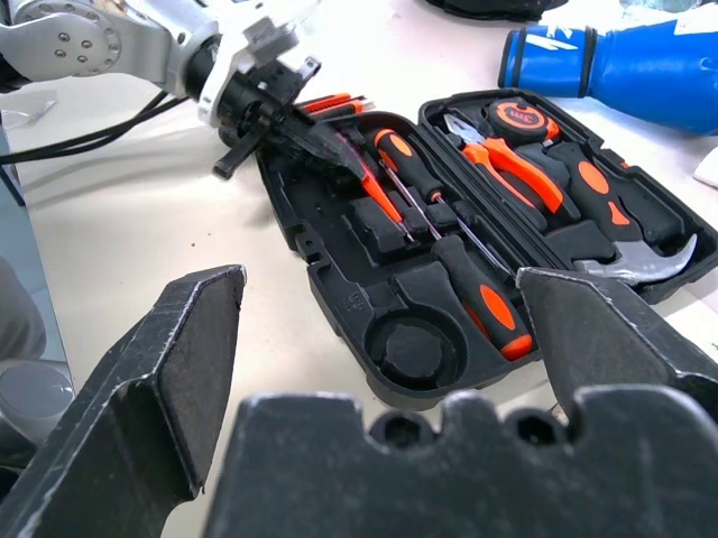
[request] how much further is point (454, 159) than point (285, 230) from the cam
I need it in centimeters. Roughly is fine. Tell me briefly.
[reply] It's 6 cm farther away.
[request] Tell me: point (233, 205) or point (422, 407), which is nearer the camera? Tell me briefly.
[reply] point (422, 407)
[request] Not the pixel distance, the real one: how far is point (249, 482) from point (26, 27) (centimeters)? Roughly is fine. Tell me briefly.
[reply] Just about 31 cm.
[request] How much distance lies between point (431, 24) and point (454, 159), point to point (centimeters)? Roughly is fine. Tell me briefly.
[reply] About 32 cm, straight-line.
